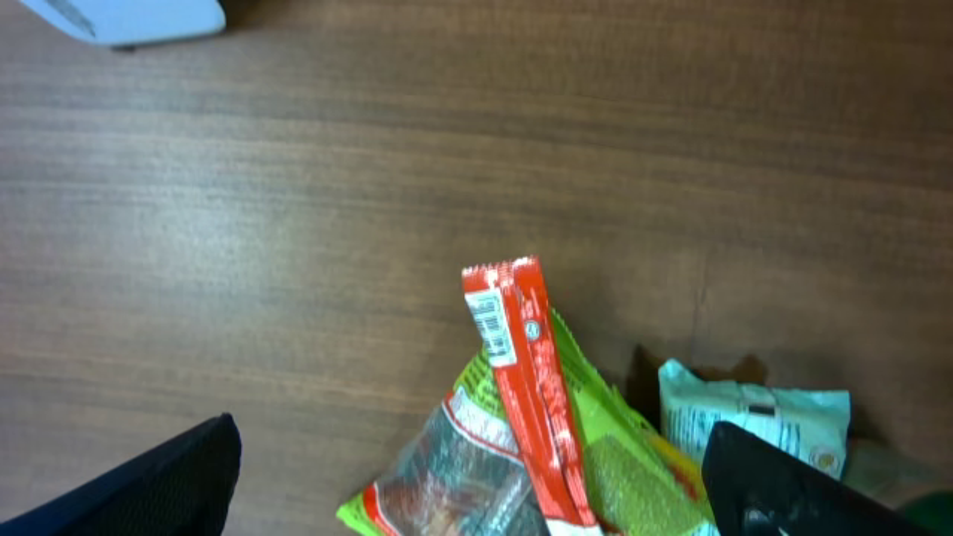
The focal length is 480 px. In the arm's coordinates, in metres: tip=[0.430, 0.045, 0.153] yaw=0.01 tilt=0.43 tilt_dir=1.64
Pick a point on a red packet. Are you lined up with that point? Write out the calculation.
Red packet: at (504, 288)
Going straight down, the gripper lands at: (480, 348)
Error right in the image: about 0.010 m
Error up in the image: about 0.027 m
Image right, in the arm's axes = (cos(yaw), sin(yaw)) = (cos(0.01), sin(0.01)) = (1.000, 0.010)
Image up, in the arm's axes = (-sin(yaw), cos(yaw)) = (-0.010, 1.000)
Move = error right * image right + error up * image up = 0.010 * (1.000, 0.010) + 0.027 * (-0.010, 1.000) = (0.010, 0.027) m
Target = tip + move = (0.430, 0.045) + (0.010, 0.027) = (0.440, 0.072) m
Distance to move = sqrt(0.010^2 + 0.027^2) = 0.029 m
Lined up (within 0.02 m)? 0.029 >= 0.02, so no
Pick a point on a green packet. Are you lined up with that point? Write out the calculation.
Green packet: at (644, 477)
Going straight down, the gripper lands at: (480, 348)
Error right in the image: about 0.073 m
Error up in the image: about -0.057 m
Image right, in the arm's axes = (cos(yaw), sin(yaw)) = (cos(0.01), sin(0.01)) = (1.000, 0.010)
Image up, in the arm's axes = (-sin(yaw), cos(yaw)) = (-0.010, 1.000)
Move = error right * image right + error up * image up = 0.073 * (1.000, 0.010) + (-0.057) * (-0.010, 1.000) = (0.074, -0.056) m
Target = tip + move = (0.430, 0.045) + (0.074, -0.056) = (0.504, -0.011) m
Distance to move = sqrt(0.074^2 + (-0.056)^2) = 0.093 m
Lined up (within 0.02 m)? 0.093 >= 0.02, so no
